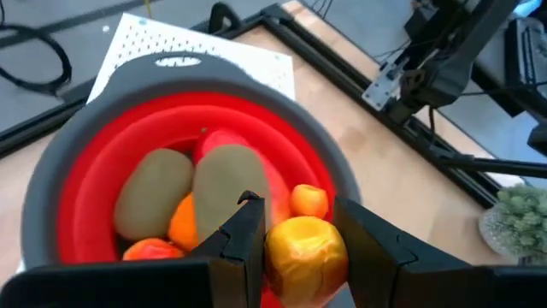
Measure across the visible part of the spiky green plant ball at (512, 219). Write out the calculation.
Real span ≈ 12.5 cm
Endpoints: (512, 186), (512, 257)
Span in pixels = 257 - 186 = 71 px
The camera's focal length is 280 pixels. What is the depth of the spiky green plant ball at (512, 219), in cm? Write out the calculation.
Depth = focal length × real span / span in pixels = 280 × 12.5 / 71 = 49.3 cm
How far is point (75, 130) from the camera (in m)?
0.161
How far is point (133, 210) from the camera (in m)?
0.185
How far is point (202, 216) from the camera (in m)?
0.159
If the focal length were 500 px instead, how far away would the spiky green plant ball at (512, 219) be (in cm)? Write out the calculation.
Depth = focal length × real span / span in pixels = 500 × 12.5 / 71 = 88.0 cm
